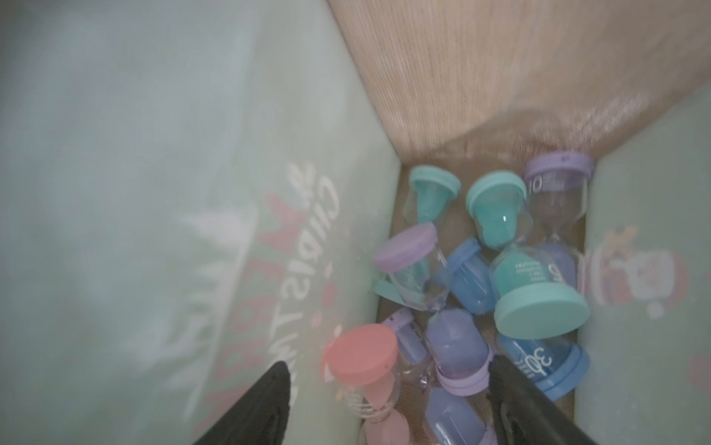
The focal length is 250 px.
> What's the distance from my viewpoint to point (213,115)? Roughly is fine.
7 centimetres
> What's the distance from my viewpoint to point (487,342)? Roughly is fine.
17 centimetres
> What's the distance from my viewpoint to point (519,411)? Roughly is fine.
7 centimetres
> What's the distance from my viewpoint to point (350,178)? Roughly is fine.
16 centimetres
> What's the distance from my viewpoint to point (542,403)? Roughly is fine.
7 centimetres
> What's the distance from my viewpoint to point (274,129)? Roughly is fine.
9 centimetres
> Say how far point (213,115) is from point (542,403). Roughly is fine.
12 centimetres
